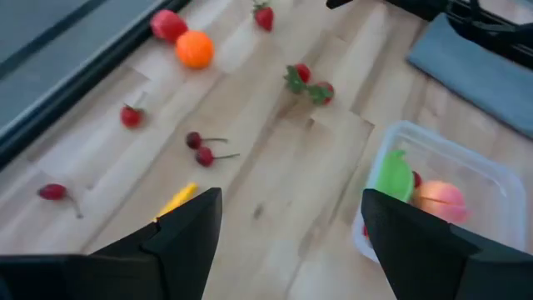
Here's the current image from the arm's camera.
Accounting for perspective, the smaller of the strawberry @ column 321, row 91 and the orange @ column 195, row 48 is the strawberry.
The horizontal direction the red fruit @ column 169, row 26 must move in the image to reach the strawberry @ column 321, row 91 is right.
Considering only the image's vertical axis, the way the orange @ column 195, row 48 lies from the small red berry @ column 204, row 157 is up.
Left/right direction to push the strawberry @ column 321, row 91 to the small red berry @ column 204, row 157: left.
If the orange @ column 195, row 48 were picked up and set down at the strawberry @ column 321, row 91, it would have traveled across the image to the right.
Sliding the red fruit @ column 169, row 26 over to the small red berry @ column 204, row 157 would move it in the image in this vertical direction: down.
